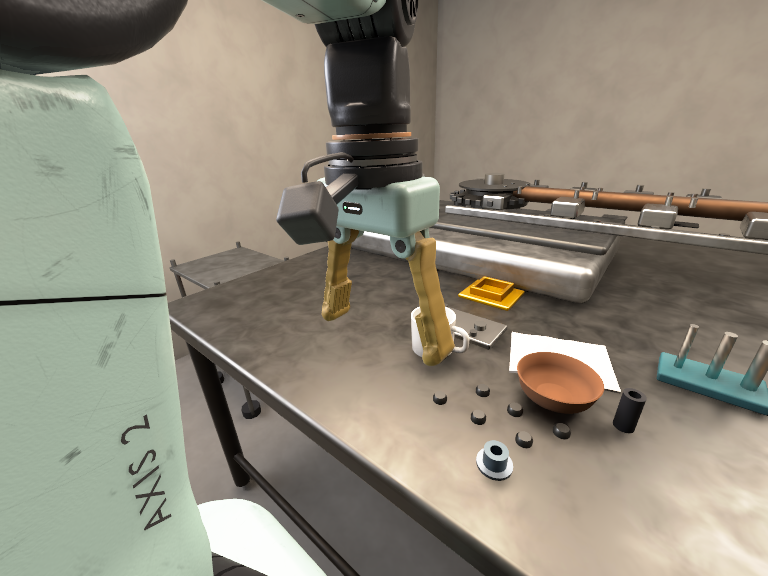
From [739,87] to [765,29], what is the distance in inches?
11.55

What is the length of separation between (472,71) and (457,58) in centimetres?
19.9

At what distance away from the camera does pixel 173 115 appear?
1.706 m

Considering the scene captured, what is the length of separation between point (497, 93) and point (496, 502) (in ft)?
11.102

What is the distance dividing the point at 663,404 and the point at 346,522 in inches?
40.58

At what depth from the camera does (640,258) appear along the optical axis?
3.687ft

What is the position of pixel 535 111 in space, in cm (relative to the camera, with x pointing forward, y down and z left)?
(286.6, -150.3, -129.0)

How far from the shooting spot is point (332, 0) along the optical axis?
145 millimetres

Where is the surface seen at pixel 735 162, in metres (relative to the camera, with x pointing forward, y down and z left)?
(2.241, -0.836, -2.340)

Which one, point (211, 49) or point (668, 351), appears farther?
point (211, 49)

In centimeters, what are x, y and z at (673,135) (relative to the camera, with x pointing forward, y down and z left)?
(238.3, -108.0, -205.0)

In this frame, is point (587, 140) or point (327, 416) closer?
point (327, 416)

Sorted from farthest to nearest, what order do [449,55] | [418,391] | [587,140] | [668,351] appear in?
1. [449,55]
2. [587,140]
3. [668,351]
4. [418,391]

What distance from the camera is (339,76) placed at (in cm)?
20.1

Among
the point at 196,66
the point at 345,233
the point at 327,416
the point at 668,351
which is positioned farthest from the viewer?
the point at 196,66

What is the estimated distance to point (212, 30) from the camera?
1747 mm

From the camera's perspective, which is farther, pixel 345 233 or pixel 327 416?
pixel 327 416

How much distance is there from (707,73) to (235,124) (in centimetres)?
299.9

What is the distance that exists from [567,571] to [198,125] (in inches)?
86.93

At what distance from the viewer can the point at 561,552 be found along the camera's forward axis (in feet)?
1.200

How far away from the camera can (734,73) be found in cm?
211.1

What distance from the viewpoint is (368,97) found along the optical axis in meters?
0.200

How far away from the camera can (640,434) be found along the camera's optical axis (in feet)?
1.635
